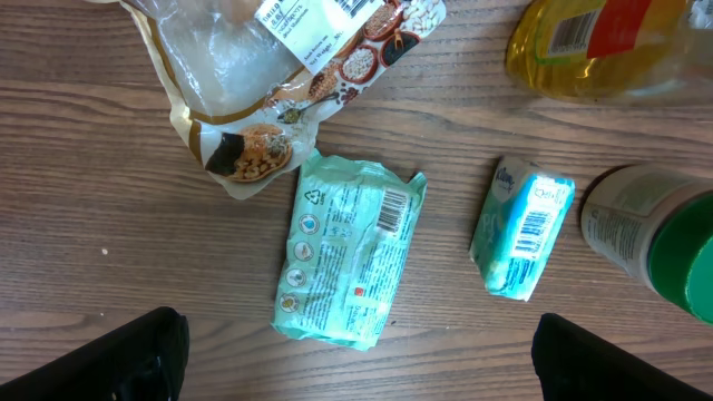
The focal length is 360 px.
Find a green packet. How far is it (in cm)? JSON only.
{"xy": [358, 207], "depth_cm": 21.8}
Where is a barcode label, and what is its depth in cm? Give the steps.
Position in the image: (394, 204)
Edges: (386, 230), (397, 193)
Apparent size = √((397 − 386)² + (230 − 193)²) = 39 px
Actual size ≈ 2.4 cm
Depth = focal length × actual size ÷ apparent size = 360 × 2.4 ÷ 39 = 22.2 cm
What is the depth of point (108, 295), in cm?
25.7
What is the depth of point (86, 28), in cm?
20.4
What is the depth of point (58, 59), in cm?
20.8
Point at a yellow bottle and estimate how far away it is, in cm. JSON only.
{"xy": [619, 51], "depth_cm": 12.7}
